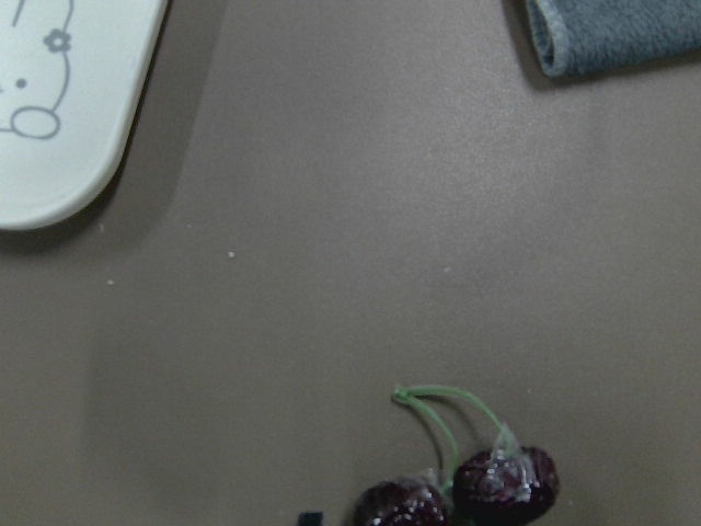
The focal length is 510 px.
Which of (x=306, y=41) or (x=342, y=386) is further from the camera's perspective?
(x=306, y=41)

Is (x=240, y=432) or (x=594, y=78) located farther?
(x=594, y=78)

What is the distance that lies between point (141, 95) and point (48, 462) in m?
0.131

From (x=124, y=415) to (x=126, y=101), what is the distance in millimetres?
111

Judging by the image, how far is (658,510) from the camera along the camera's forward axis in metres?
0.160

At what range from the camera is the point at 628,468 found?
0.533 feet

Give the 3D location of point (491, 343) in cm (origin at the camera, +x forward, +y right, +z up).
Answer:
(17.0, 4.7, -2.8)

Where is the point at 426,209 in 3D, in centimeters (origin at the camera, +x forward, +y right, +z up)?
(17.9, 2.6, 1.8)

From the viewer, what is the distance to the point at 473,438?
0.164m

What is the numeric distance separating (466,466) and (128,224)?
0.138 m

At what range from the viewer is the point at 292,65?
19.0cm

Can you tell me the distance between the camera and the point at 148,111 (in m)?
0.187

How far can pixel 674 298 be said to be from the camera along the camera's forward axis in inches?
6.81

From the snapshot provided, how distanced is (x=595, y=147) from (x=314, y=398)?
133 millimetres

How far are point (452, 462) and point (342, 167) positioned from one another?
0.351 feet

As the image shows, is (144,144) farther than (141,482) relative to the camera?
Yes

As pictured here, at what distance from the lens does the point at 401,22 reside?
0.635 feet

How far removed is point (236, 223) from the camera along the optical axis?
0.587 ft

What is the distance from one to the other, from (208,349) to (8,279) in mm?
75

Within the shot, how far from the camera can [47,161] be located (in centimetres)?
18.2

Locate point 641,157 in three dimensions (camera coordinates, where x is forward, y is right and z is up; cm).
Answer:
(18.2, 10.4, 3.8)
